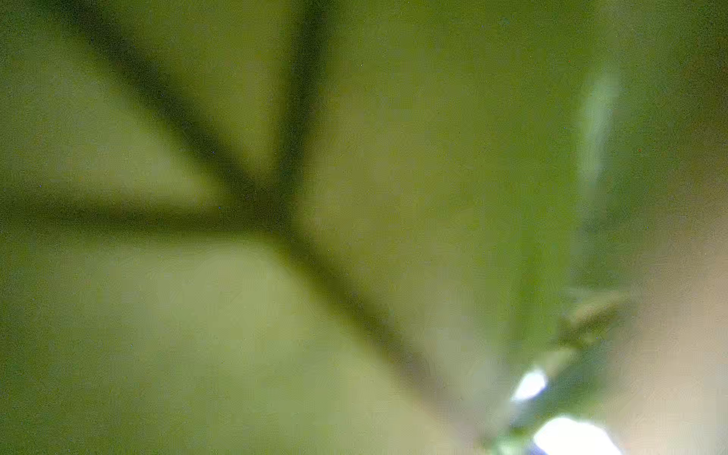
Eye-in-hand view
Prompt: Of the surface at (273, 389) and the surface at (409, 354), is the latter farther from the camera? Answer yes or no.
Response: Yes

Prompt: What's the distance from my viewpoint to the surface at (408, 386), in cm? Number only.
Response: 7.6

Prompt: Need to know if the surface at (436, 430) is further from the camera than the surface at (54, 120). Answer yes or no.
Response: Yes

Prompt: If you measured straight from the surface at (273, 389) to the surface at (436, 430) with a ruler, what would you get, in cm? Number only.
Response: 4.1

